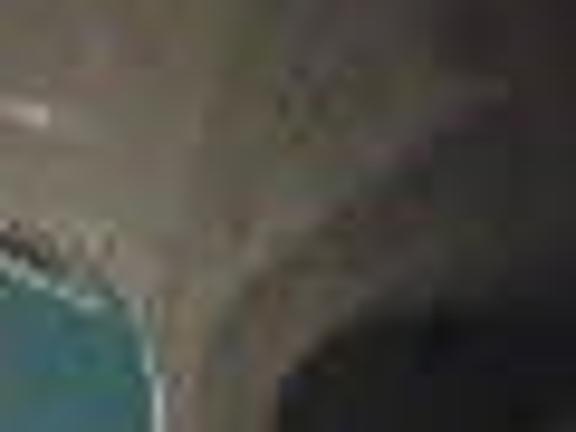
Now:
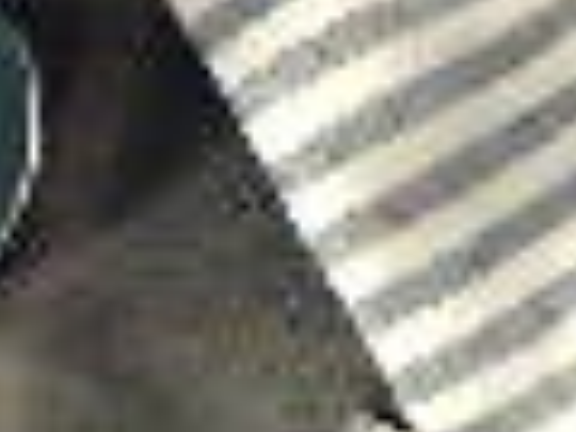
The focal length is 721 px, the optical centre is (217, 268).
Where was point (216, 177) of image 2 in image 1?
out of view
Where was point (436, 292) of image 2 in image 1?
out of view
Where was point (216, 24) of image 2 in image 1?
out of view
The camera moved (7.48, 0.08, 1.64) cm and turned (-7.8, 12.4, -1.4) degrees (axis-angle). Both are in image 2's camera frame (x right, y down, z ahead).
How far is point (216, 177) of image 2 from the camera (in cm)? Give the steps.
Match in image 1: out of view, so can't triangulate
Depth ≈ 12.3 cm
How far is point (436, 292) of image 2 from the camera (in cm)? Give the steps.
Match in image 1: out of view, so can't triangulate
Depth ≈ 9.7 cm
